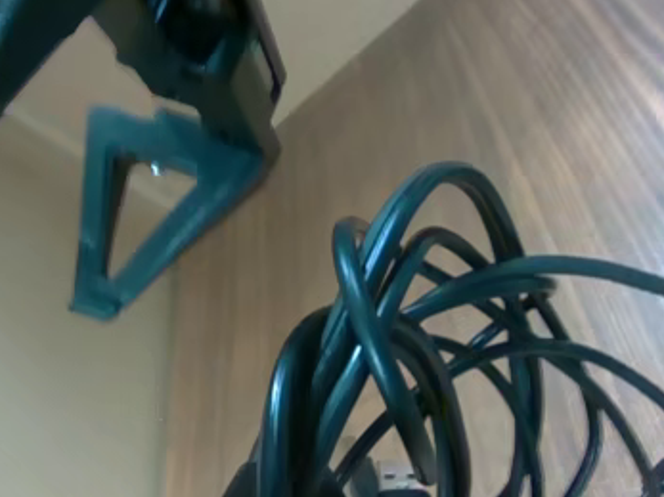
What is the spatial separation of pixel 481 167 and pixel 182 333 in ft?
1.501

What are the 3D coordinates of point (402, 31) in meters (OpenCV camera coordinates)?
(0.086, -0.269, 0.789)

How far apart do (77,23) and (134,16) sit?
54 millimetres

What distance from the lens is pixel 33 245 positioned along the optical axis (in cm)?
75.7

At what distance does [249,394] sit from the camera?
0.666m

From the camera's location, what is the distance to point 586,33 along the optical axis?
0.575m

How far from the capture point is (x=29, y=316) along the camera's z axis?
70.3cm

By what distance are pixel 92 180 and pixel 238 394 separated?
0.507 m

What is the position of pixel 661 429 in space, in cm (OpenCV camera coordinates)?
(19.7, 10.9, 37.9)

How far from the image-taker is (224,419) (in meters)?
0.675

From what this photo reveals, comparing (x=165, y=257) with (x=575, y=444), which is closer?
(x=165, y=257)

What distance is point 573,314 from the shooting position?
45.5cm

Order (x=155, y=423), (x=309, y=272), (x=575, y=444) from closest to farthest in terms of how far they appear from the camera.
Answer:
(x=575, y=444) < (x=309, y=272) < (x=155, y=423)

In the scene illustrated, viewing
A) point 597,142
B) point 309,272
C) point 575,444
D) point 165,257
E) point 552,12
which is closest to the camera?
point 165,257

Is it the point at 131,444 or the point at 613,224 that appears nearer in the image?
the point at 613,224

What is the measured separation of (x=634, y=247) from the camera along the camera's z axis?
0.447 m

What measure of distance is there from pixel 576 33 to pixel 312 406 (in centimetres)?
58.8

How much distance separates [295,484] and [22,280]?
73.8 centimetres

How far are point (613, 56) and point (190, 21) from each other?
1.566ft

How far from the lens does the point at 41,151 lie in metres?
0.849

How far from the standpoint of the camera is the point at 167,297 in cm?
88.1

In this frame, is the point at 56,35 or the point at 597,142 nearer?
the point at 56,35

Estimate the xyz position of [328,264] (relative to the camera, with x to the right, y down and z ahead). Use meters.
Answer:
(-0.005, 0.018, 0.675)
